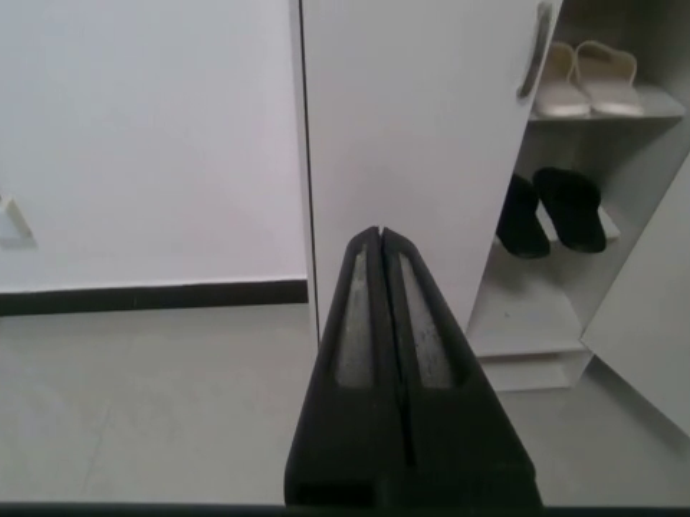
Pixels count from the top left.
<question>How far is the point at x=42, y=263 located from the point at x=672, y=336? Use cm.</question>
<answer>100.0 cm</answer>
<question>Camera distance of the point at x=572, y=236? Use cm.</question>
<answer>64.1 cm</answer>
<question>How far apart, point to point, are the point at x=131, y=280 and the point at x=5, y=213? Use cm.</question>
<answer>23.0 cm</answer>
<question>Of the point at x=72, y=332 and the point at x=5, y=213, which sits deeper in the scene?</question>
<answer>the point at x=72, y=332</answer>
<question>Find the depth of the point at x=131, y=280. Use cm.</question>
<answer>88.7 cm</answer>
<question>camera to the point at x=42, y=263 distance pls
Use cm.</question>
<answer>84.5 cm</answer>
